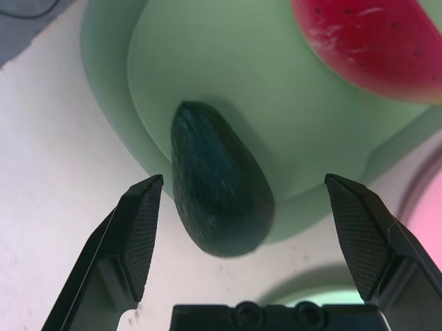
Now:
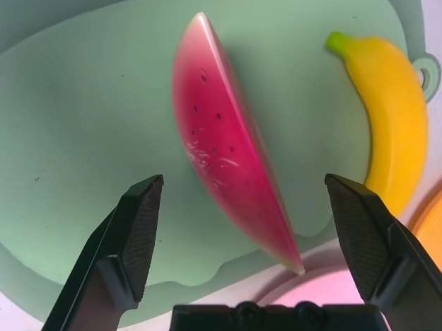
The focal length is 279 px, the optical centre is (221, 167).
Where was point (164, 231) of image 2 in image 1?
[318, 141]
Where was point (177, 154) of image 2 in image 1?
[309, 61]
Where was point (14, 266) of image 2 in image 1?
hidden
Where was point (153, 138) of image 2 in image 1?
[283, 54]
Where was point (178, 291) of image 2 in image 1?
hidden
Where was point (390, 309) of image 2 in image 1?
on the gripper
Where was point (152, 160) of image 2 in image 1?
[288, 74]
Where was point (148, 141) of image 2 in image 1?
[280, 58]
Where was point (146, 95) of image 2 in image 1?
[266, 15]
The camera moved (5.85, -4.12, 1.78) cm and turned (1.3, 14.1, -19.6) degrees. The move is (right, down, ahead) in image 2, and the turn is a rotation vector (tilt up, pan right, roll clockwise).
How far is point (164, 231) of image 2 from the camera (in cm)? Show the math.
In image 1: (318, 141)
Lens distortion: small
Corrected for the turn = (318, 141) rotated by (-1.3, -14.1, 19.6) degrees = (249, 169)
Parallax in x = 249 - 164 = 85 px
Pixels from centre = 249 - 221 = 28 px
Depth = (focal length * move right - pixels from centre * move ahead) / parallax = (279 * 5.85 - 28 * 1.78) / 85 = (1632.15 - 49.84) / 85 = 1582.31 / 85 = 18.6 cm
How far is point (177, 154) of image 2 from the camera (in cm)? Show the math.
In image 1: (309, 61)
Lens distortion: small
Corrected for the turn = (309, 61) rotated by (-1.3, -14.1, 19.6) degrees = (265, 96)
Parallax in x = 265 - 177 = 88 px
Pixels from centre = 265 - 221 = 44 px
Depth = (focal length * move right - pixels from centre * move ahead) / parallax = (279 * 5.85 - 44 * 1.78) / 88 = (1632.15 - 78.32) / 88 = 1553.83 / 88 = 17.7 cm
